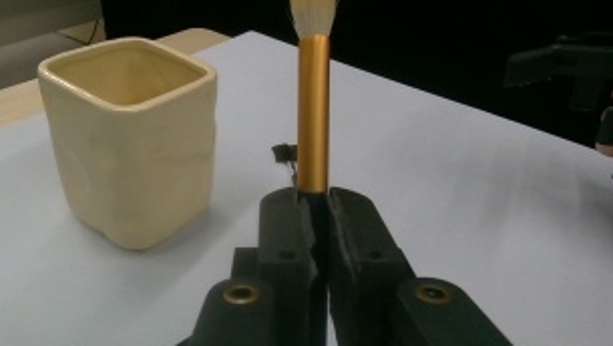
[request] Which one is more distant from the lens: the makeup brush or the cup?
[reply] cup
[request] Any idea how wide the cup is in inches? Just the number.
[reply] 3.9
